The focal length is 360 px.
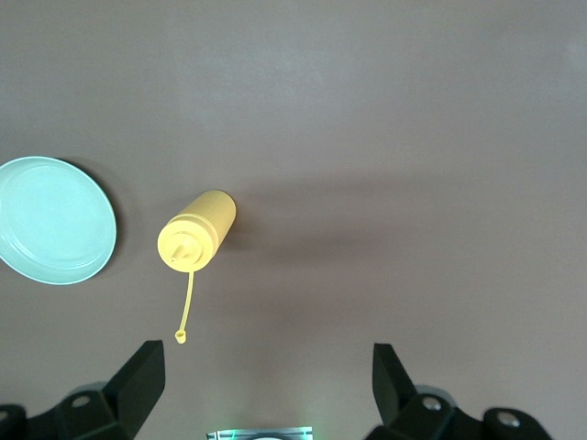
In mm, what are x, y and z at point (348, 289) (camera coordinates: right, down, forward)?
(87, 111, 584)

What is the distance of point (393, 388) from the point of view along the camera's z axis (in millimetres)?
116

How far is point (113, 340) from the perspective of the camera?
1.996 ft

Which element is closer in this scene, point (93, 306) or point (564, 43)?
point (564, 43)

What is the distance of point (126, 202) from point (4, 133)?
0.639ft

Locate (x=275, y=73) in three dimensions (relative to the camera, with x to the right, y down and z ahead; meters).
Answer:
(-0.028, -0.206, 0.493)

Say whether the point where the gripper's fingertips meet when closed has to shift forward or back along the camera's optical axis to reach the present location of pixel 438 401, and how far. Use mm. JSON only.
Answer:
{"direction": "back", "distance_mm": 61}

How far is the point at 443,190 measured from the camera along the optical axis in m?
0.54

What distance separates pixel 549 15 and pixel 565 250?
1.153 ft

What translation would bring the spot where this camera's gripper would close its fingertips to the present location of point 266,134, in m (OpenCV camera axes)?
(-0.032, -0.187, 0.352)

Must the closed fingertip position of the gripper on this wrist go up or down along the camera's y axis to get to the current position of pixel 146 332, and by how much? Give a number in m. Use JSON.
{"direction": "down", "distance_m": 0.130}

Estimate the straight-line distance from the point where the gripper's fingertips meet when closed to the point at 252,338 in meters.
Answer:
0.47

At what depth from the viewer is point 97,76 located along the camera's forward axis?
49.3 centimetres

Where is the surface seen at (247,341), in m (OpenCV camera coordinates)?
(-0.084, 0.207, 0.610)

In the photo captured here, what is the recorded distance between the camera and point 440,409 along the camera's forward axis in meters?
0.10

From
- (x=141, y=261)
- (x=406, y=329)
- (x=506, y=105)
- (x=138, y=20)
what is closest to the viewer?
(x=138, y=20)

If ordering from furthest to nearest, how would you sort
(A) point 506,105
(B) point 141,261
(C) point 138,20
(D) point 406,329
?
1. (D) point 406,329
2. (B) point 141,261
3. (A) point 506,105
4. (C) point 138,20

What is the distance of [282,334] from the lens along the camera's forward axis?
0.61 m

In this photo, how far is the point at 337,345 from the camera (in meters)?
0.61

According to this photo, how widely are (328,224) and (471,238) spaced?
0.23 meters

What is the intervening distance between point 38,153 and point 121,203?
0.449 ft

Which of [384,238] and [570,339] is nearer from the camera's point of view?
[384,238]

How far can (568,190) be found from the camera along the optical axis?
54.1cm

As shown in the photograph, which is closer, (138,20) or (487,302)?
(138,20)

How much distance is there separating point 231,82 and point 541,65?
0.43m

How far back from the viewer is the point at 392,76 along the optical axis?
49.5cm

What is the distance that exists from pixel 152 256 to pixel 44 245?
16.9 cm
